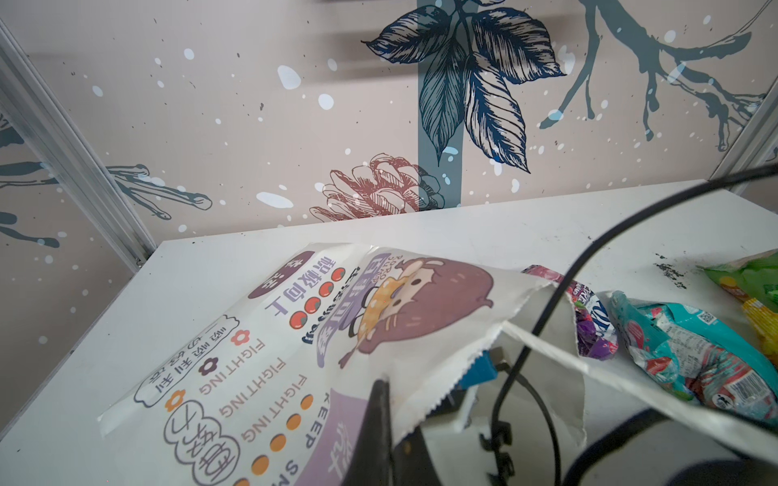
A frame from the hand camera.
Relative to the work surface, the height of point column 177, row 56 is 27 cm.
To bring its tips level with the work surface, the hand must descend 20 cm.
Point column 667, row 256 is 0 cm above the work surface.
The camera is 30 cm above the work surface.
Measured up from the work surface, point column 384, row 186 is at 5 cm.
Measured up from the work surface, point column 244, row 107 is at 20 cm.
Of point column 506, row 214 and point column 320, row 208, point column 506, row 214 is lower.
